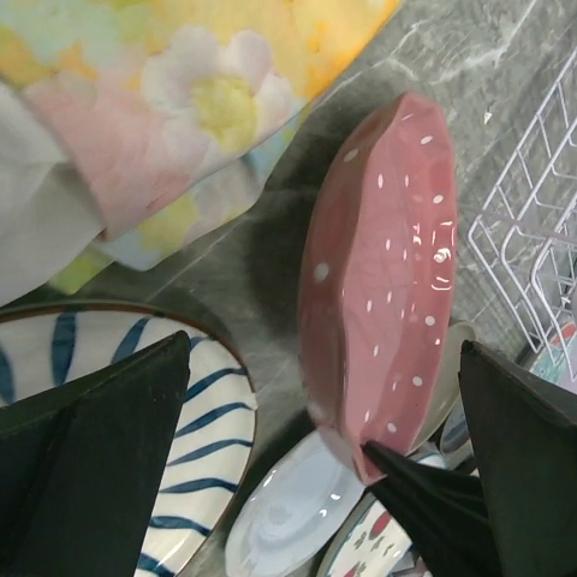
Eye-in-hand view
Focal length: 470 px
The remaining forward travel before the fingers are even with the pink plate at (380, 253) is 78 millimetres.
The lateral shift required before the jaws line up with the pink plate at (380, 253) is 23 millimetres right.
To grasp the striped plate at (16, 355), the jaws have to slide left.
